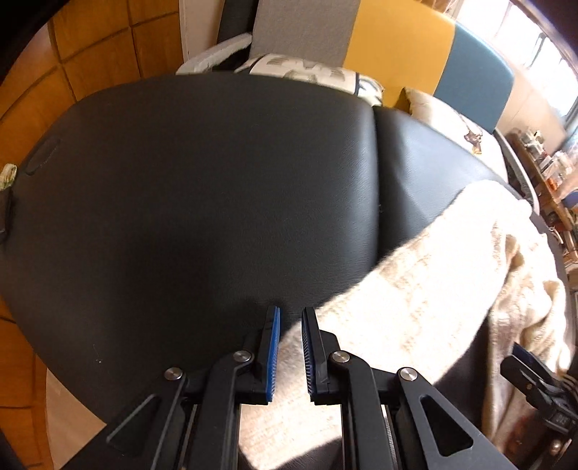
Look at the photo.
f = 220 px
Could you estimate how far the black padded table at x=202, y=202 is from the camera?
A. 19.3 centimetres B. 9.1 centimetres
A
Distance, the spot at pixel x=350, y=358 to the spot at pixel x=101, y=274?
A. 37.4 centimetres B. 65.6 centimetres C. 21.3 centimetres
C
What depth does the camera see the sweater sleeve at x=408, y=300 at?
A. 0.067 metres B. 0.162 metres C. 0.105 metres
B
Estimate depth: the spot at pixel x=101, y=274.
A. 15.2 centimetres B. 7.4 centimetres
A
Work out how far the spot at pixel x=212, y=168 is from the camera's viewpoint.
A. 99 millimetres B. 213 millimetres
B
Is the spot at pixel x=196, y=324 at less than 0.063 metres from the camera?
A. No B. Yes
A
